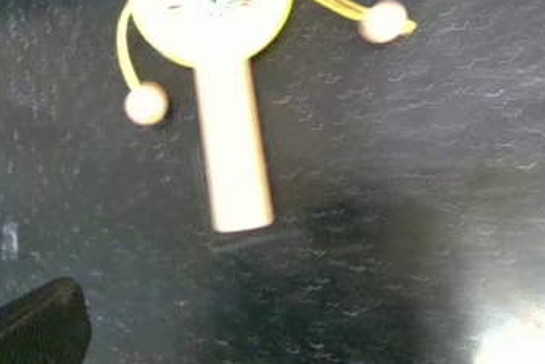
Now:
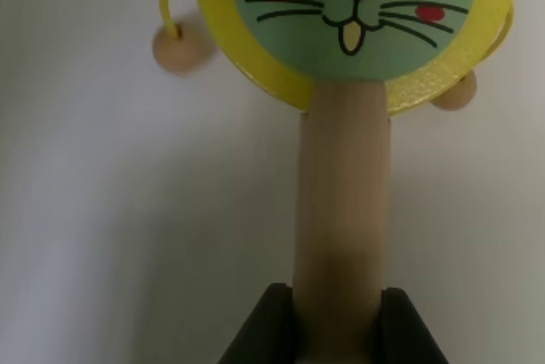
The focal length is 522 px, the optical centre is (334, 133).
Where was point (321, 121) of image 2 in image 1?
moved
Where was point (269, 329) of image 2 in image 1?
on the gripper
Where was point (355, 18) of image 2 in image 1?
moved
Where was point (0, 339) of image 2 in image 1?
out of view
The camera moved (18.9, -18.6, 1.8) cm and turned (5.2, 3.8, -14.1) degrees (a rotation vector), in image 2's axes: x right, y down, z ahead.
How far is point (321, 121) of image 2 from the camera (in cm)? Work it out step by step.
Same point in image 1: it moved, so can't triangulate
Depth by eye ≈ 8.7 cm
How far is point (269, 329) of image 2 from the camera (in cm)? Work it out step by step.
Same point in image 1: it moves with the camera, so can't triangulate
Depth by eye ≈ 7.9 cm
